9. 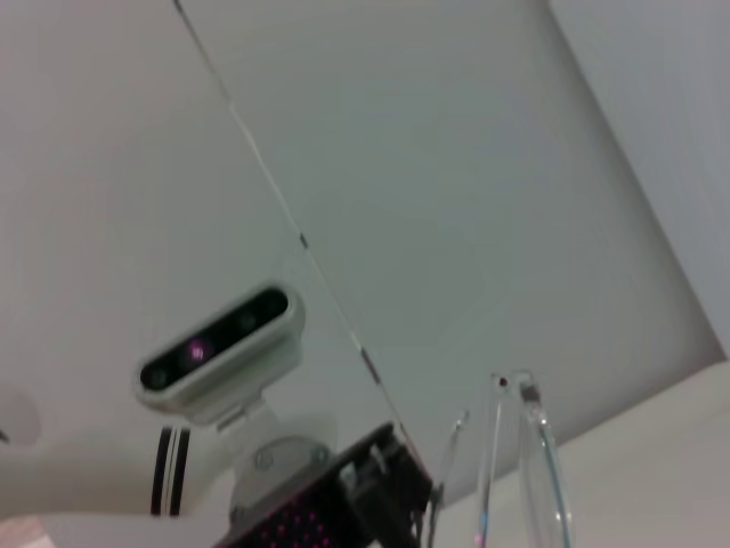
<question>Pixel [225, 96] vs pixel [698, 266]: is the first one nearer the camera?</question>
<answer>yes</answer>
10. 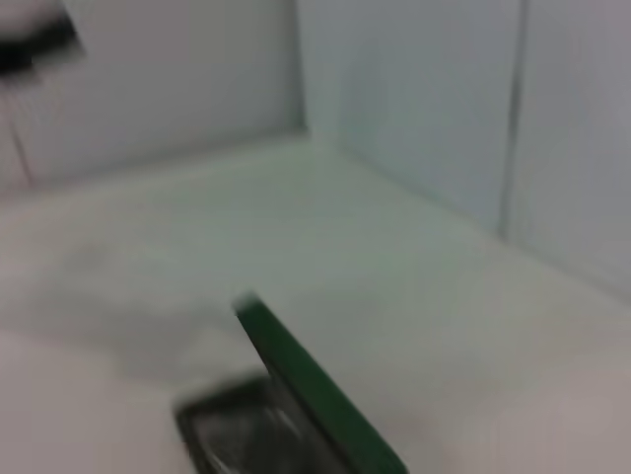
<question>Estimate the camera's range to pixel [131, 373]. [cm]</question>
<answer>44.4</answer>
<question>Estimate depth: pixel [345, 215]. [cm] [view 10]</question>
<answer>66.0</answer>
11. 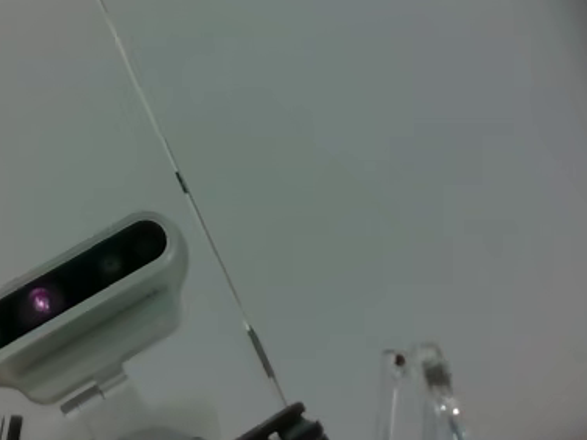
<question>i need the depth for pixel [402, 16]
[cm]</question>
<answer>76.6</answer>
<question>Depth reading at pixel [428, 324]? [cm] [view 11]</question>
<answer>80.4</answer>
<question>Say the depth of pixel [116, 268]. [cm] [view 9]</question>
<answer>70.3</answer>
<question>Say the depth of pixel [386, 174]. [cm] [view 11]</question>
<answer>78.0</answer>
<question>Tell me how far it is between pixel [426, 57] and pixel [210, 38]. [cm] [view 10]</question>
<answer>30.5</answer>
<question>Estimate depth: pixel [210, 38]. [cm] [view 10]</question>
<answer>77.8</answer>
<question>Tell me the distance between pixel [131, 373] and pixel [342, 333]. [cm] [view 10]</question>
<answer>16.2</answer>
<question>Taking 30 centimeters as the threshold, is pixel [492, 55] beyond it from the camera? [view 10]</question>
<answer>yes</answer>
